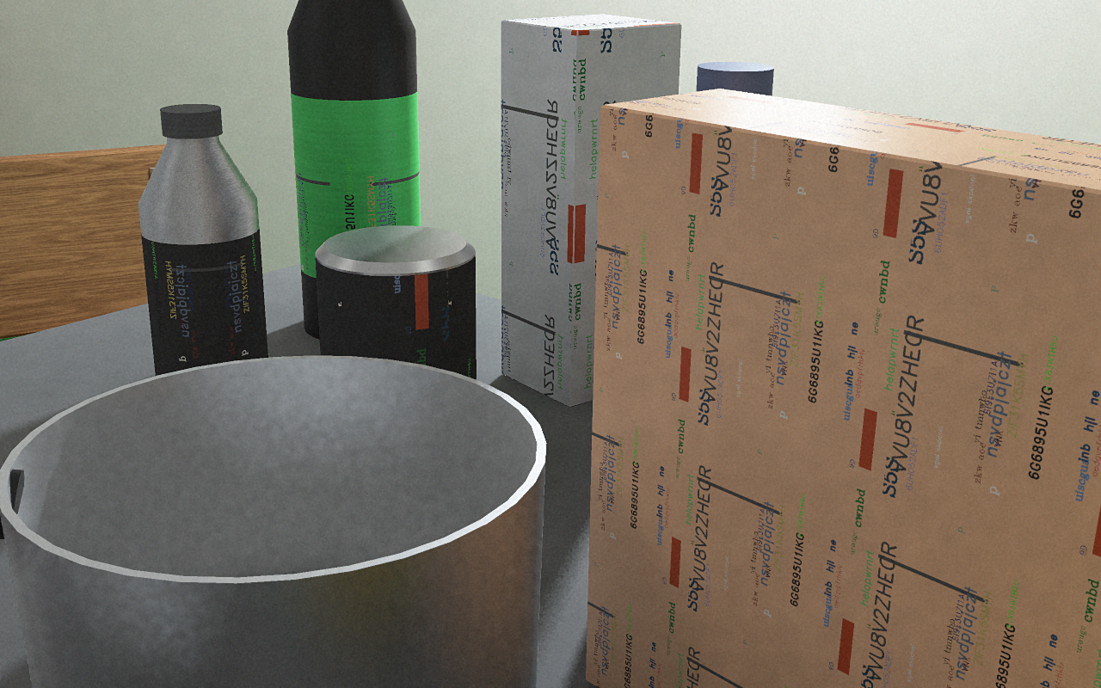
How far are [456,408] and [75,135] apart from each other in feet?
10.45

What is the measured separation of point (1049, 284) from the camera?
28.5cm

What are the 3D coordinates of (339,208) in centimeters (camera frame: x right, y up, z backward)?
(-12.6, 8.1, -74.6)

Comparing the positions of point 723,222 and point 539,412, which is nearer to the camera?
point 723,222

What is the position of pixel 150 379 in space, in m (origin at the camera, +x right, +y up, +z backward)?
(-0.146, -0.013, -0.456)

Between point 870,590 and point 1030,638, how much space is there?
0.151 feet

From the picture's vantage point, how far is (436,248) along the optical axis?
57.4 centimetres

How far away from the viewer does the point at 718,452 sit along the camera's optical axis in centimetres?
37.2

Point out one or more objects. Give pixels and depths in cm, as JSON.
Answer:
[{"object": "box", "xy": [563, 181], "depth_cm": 64.7}]

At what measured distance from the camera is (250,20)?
308.7cm

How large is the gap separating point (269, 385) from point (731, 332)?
0.20 m

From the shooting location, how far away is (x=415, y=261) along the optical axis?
0.55 metres

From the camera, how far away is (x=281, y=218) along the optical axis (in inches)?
127.61

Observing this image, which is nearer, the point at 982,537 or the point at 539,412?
the point at 982,537

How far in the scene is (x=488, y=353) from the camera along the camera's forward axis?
30.04 inches

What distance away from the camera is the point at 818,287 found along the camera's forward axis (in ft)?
1.09

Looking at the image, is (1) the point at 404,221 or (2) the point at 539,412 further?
(1) the point at 404,221

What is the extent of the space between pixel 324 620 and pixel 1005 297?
0.625 ft
